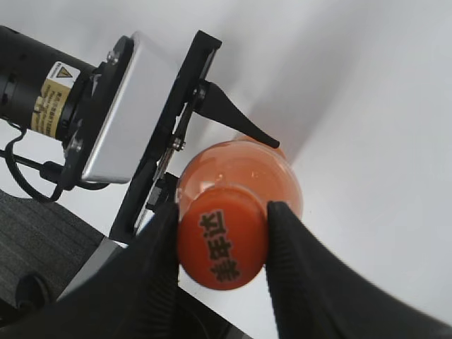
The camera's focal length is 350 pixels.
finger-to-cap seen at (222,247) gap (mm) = 17
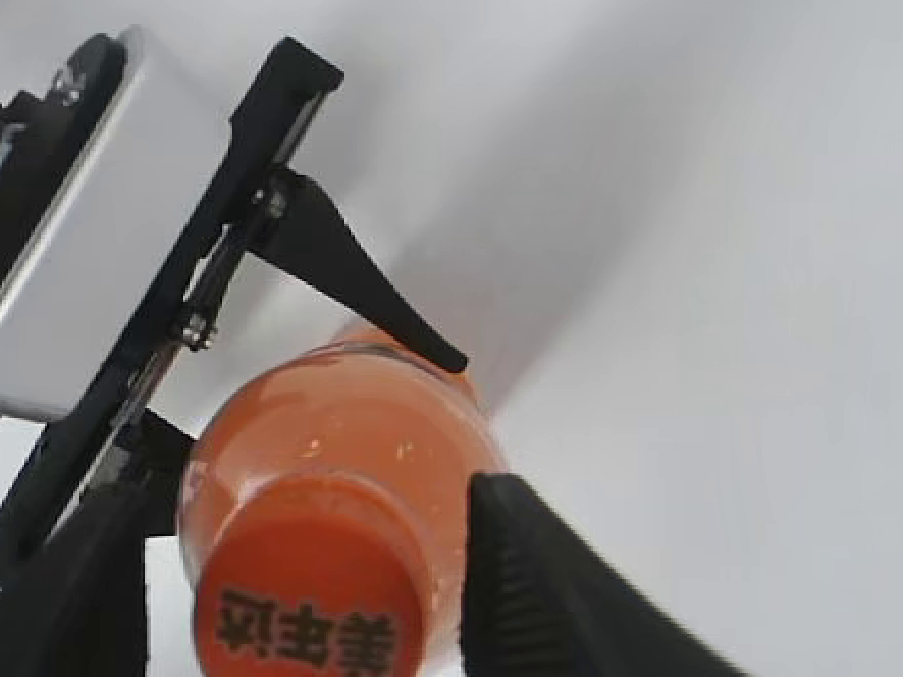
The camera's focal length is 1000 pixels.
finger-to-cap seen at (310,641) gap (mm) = 10
